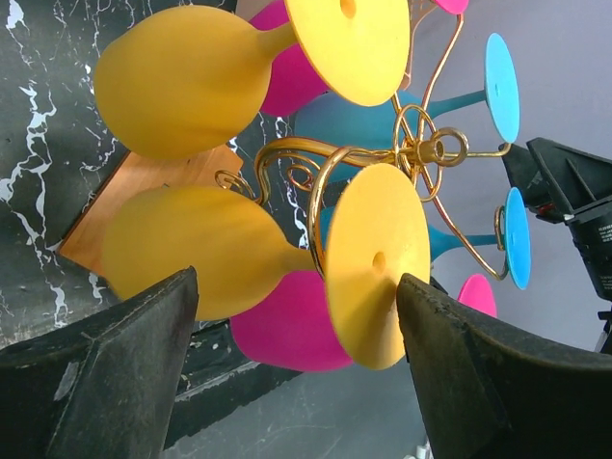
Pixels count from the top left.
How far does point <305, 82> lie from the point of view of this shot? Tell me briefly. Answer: Measured from the camera, point <305, 82> is 29.5 cm away.
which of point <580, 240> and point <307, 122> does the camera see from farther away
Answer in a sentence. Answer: Between point <307, 122> and point <580, 240>, the one that lies farther from the camera is point <580, 240>.
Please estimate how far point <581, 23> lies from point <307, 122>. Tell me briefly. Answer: As the crow flies, point <581, 23> to point <307, 122> is 61.9 cm.
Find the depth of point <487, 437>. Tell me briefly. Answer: The image puts point <487, 437> at a depth of 7.6 cm.
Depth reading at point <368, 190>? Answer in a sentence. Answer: In this image, the depth of point <368, 190> is roughly 13.0 cm.
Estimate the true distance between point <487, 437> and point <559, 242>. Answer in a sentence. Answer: The actual distance between point <487, 437> and point <559, 242> is close to 77.8 cm.
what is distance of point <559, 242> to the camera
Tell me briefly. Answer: By my estimate, point <559, 242> is 71.5 cm from the camera.
